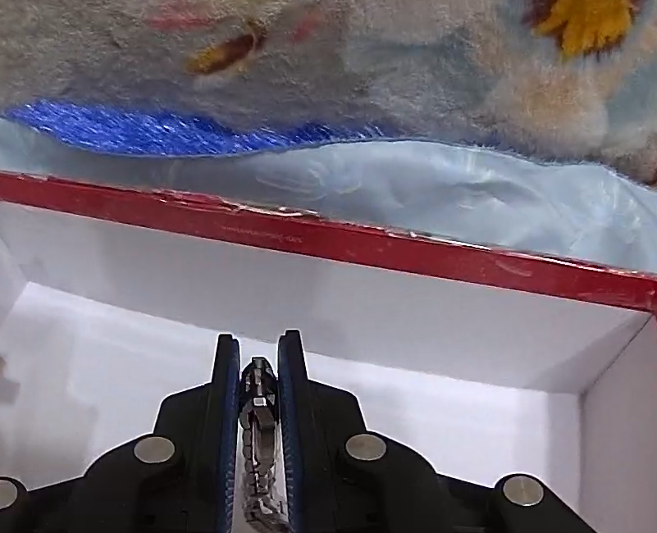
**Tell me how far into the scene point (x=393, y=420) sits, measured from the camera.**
Approx. 22.4 centimeters

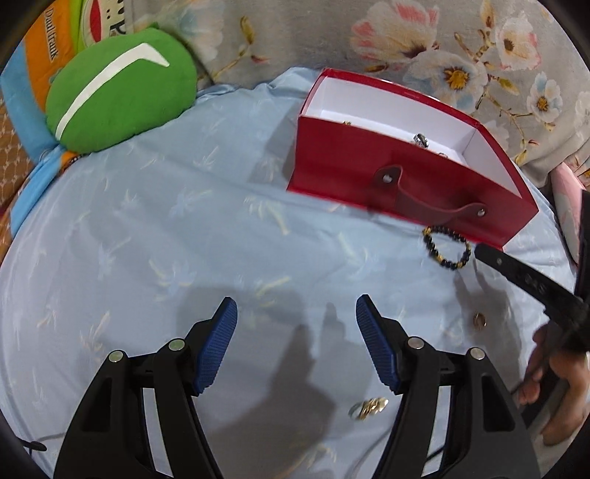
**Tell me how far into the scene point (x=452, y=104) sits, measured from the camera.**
Approx. 38.6 centimeters

